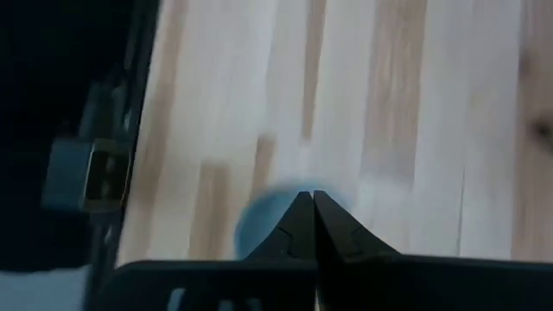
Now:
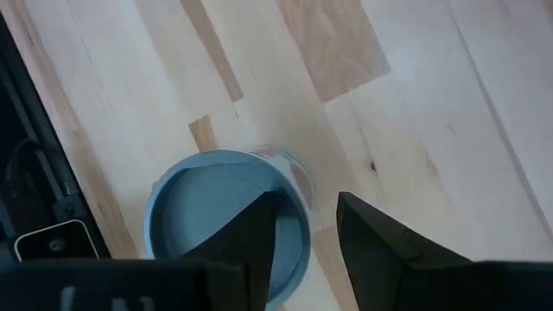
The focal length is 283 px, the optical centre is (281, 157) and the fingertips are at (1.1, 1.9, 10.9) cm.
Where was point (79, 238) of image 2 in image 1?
[122, 169]
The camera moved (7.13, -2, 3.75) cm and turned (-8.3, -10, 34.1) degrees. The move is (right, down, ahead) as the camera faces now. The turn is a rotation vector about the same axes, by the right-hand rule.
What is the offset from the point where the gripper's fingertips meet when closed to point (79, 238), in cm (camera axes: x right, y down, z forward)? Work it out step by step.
Same point in image 1: (122, 169)
Lens distortion: small
Without the rotation = (122, 169) rotated by (8.3, 10, -34.1) degrees = (200, 197)
Parallax in x = 200 - 79 = 121 px
Pixels from centre = 200 - 281 = -81 px
Depth = (focal length × move right - pixels from centre × move ahead) / parallax = (283 × 7.13 - (-81) × 3.75) / 121 = (2017.79 - (-303.75)) / 121 = 2321.54 / 121 = 19.2 cm
Right of the camera ≈ -14.0 cm
Down from the camera ≈ 5.6 cm
From the fingertips = (right, down, depth) - fingertips = (-14.0, 5.6, 19.2) - (1.1, 1.9, 10.9) = (-15.1, 3.7, 8.3) cm
Would the fingertips close on that exact spot? no
